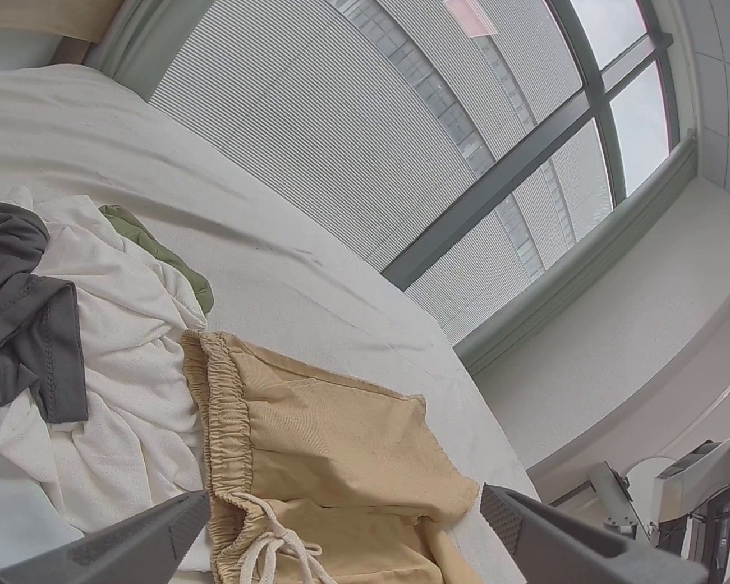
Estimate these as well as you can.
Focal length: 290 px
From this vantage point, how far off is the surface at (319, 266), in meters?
0.719 meters
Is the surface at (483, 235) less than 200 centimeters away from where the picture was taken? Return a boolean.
true
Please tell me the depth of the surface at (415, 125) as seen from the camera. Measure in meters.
1.242 meters
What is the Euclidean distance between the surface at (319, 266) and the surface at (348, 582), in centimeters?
63.9 centimeters
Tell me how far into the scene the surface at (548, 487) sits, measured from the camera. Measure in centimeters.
184.2 centimeters
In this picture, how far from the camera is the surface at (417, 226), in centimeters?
155.7 centimeters
